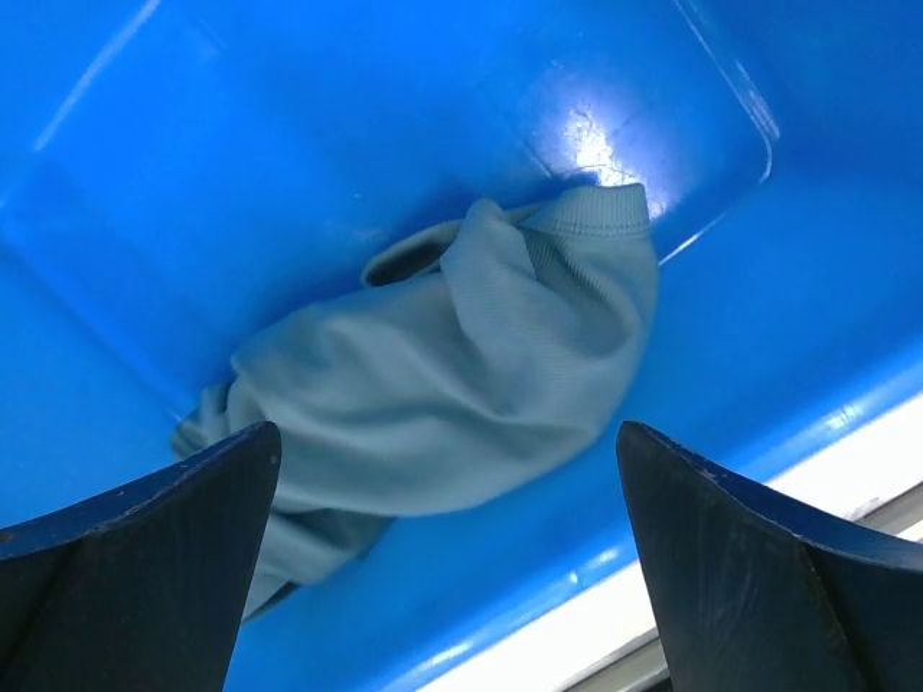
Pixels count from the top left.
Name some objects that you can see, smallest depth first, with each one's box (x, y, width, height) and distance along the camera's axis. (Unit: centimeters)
1. gray cloth: [173, 185, 485, 429], 21.3 cm
2. blue plastic bin: [0, 0, 923, 692], 26.5 cm

